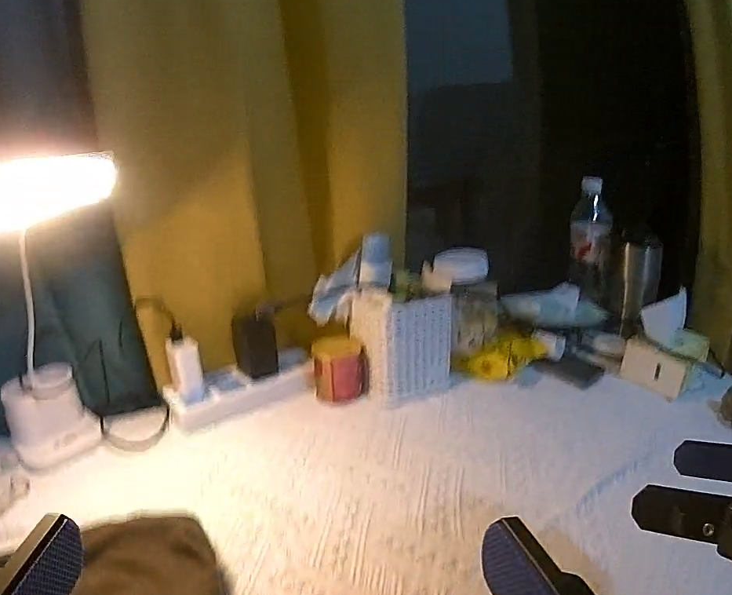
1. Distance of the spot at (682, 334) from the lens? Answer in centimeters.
55
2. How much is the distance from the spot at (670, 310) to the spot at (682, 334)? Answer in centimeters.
6
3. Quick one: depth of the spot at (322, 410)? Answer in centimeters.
51
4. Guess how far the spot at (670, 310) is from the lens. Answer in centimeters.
52
